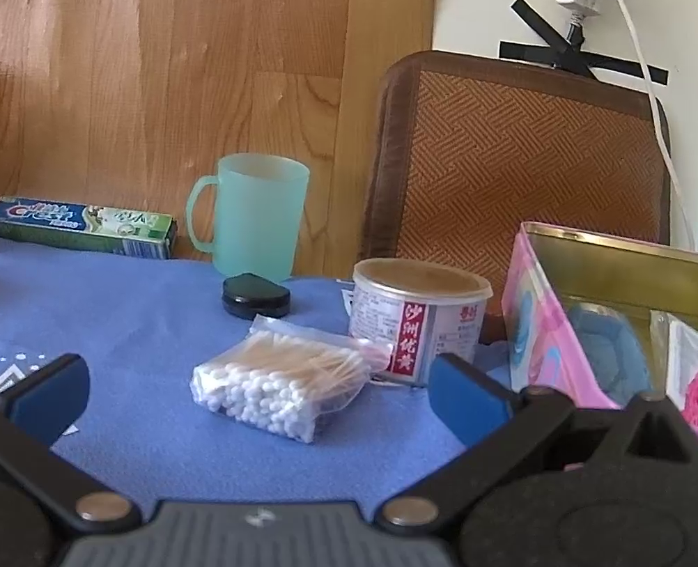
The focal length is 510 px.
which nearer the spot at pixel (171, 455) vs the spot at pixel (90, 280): The spot at pixel (171, 455)
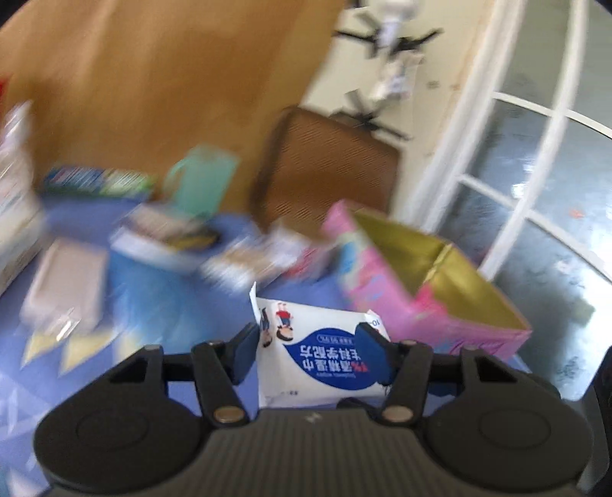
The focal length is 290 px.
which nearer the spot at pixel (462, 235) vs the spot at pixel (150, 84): The spot at pixel (150, 84)
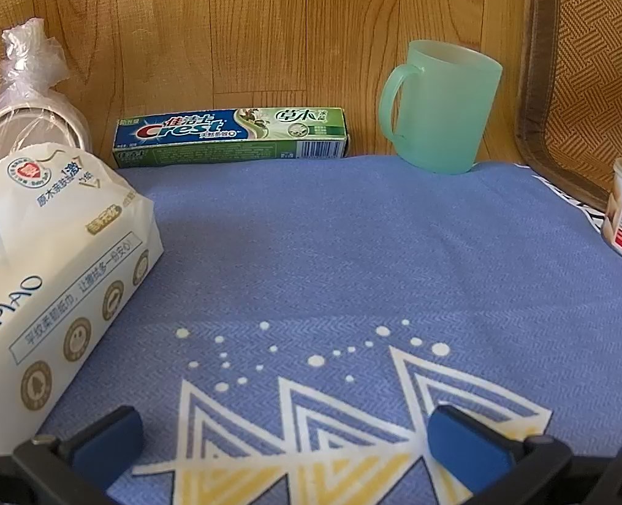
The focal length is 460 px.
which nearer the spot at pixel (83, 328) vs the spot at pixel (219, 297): The spot at pixel (83, 328)
